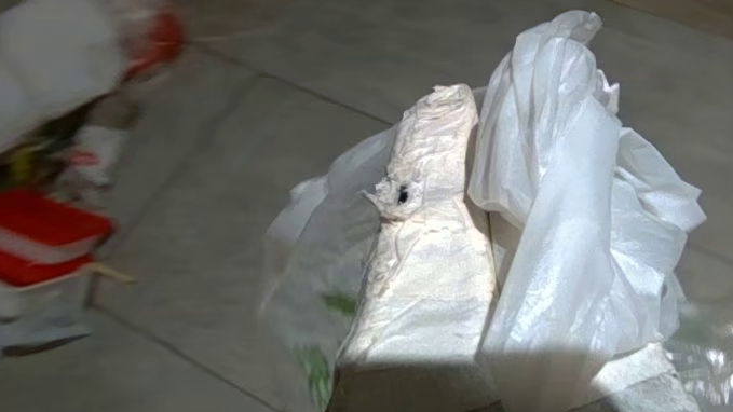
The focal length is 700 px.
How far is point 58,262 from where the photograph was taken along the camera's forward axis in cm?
87.5

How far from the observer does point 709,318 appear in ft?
2.64

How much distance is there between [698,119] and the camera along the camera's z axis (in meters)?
0.94

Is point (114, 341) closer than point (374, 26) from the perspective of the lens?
Yes

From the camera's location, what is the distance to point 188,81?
1.08 m

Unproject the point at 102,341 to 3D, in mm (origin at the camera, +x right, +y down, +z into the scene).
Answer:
(-318, 162, 884)

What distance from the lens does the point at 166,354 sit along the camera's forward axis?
865 millimetres

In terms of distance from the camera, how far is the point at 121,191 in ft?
3.25

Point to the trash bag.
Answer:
[565,209]

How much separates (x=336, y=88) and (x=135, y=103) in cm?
30.1

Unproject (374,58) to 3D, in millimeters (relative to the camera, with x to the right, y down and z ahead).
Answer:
(12, -225, 1058)

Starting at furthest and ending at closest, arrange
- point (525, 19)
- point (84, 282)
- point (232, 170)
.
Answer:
point (525, 19) → point (232, 170) → point (84, 282)

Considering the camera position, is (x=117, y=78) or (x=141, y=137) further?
(x=141, y=137)

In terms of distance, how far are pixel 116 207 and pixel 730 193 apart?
0.82m

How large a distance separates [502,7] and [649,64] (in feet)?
0.80

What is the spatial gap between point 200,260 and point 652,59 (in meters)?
0.70

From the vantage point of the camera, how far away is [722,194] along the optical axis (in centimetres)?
88.0

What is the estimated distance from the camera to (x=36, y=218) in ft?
2.95
